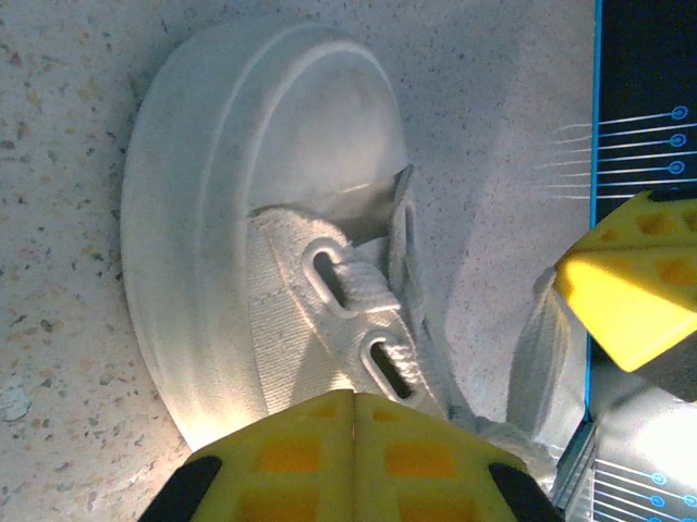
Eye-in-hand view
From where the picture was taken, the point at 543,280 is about 140 mm away.
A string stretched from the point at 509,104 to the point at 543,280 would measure 247 mm.
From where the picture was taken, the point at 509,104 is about 339 mm away.
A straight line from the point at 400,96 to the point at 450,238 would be 96 mm long.
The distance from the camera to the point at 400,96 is 223 mm.
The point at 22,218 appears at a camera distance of 103 mm.
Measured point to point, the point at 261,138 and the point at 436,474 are 80 mm apart.
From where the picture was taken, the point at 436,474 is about 64 mm away.
